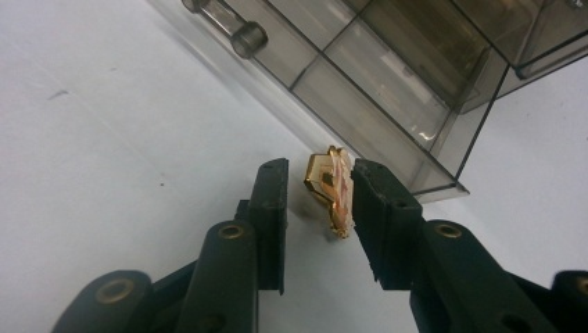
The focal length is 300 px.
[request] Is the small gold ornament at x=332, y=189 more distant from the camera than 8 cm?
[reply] Yes.
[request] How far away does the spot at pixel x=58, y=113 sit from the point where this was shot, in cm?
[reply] 9.8 cm.
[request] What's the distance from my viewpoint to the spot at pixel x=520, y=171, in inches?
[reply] 7.3 in.
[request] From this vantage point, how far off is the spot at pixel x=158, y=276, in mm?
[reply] 96 mm.
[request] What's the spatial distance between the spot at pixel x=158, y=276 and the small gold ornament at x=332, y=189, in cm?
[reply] 6.8 cm.
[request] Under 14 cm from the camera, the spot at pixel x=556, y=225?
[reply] No.
